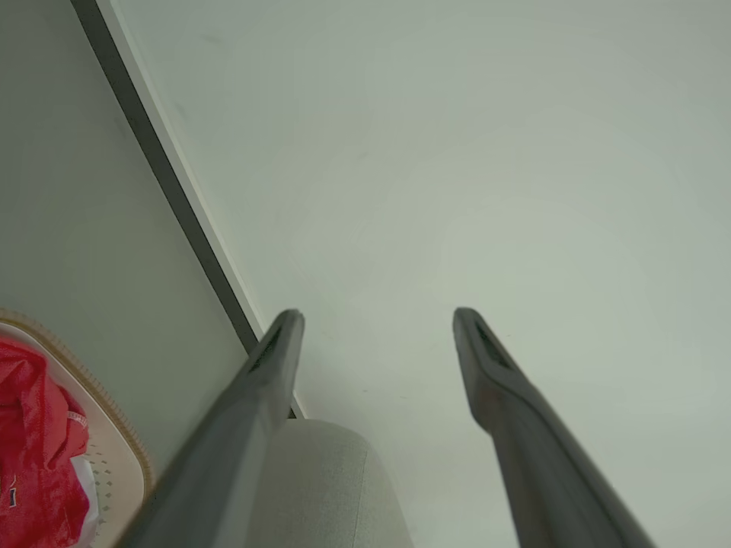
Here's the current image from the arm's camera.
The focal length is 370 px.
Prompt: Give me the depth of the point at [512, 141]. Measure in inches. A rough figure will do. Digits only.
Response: 23

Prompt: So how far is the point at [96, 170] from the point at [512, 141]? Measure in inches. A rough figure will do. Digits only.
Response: 25

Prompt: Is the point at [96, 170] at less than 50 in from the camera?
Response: yes

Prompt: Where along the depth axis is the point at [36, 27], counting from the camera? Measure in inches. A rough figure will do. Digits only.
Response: 19

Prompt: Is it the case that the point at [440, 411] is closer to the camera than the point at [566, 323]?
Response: no

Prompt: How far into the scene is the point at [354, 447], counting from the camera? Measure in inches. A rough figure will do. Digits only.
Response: 25

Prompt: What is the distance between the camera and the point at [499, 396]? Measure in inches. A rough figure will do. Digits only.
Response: 3

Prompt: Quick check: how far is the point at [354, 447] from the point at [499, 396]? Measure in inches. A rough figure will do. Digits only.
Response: 25

